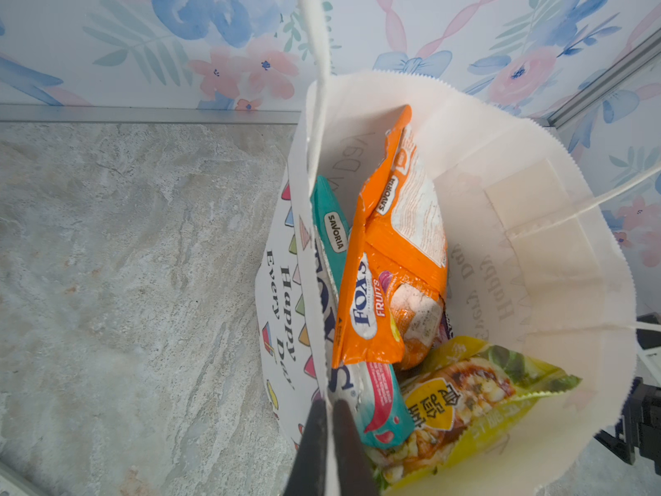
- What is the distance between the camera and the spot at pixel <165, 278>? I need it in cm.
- Approximately 32.3 cm.
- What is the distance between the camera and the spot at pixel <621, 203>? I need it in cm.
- Approximately 62.7 cm.
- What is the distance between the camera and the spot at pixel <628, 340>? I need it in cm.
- Approximately 14.9 cm.
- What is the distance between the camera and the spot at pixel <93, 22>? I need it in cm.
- Approximately 30.0 cm.
